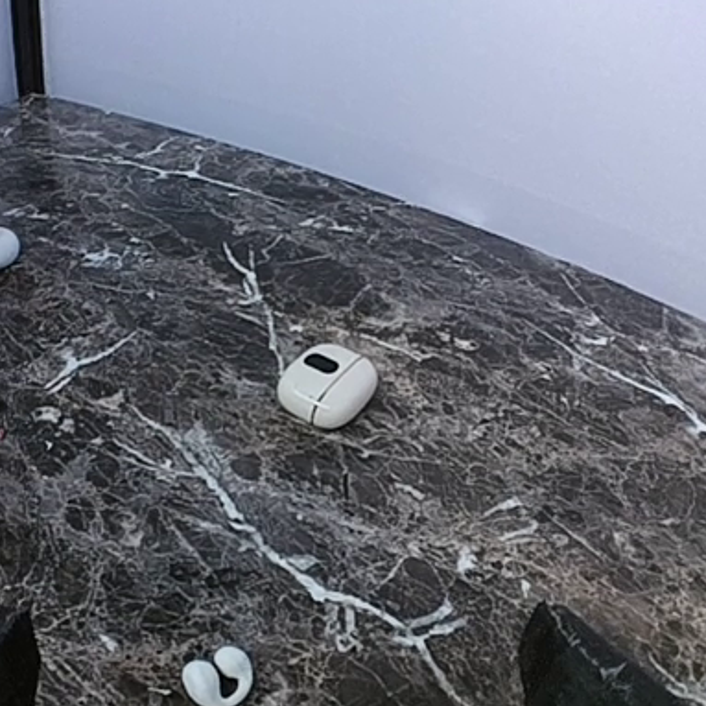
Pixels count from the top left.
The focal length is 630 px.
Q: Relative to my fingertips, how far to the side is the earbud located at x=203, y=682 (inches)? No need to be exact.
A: left 1
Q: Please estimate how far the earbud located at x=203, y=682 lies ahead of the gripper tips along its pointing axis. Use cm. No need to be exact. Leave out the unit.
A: 7
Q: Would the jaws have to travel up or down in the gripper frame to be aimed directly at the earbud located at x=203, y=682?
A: down
